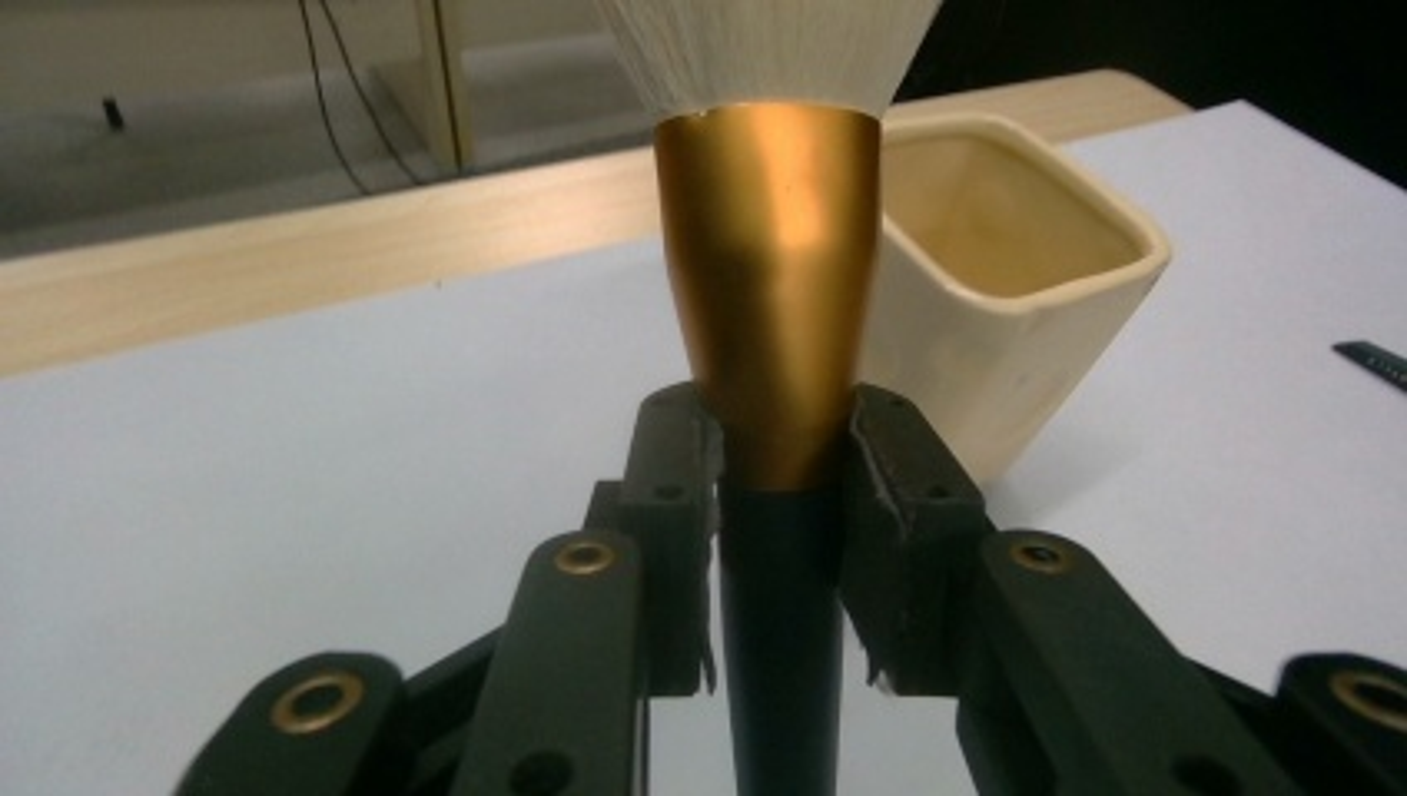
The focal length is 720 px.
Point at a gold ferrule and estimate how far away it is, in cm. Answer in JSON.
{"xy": [768, 164], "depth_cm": 7.2}
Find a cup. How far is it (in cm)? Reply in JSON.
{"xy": [1023, 257], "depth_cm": 23.6}
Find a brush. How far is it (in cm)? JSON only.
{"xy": [764, 74], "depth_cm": 7.0}
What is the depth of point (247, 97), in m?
1.45
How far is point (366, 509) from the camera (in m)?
0.23
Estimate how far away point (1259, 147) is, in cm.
49.3
